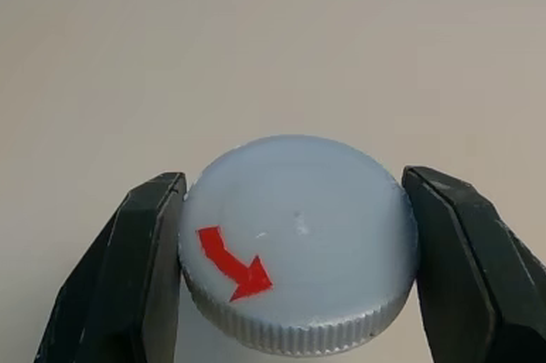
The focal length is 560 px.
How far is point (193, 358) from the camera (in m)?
0.22
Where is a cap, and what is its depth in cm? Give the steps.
Position in the image: (300, 243)
Edges: (178, 246), (416, 246)
Size in the image = 416 - 178 = 238 px
Actual size ≈ 4.8 cm
Depth = focal length × actual size / size in the image = 560 × 4.8 / 238 = 11.3 cm
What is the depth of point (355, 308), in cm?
10.4
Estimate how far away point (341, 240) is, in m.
0.11
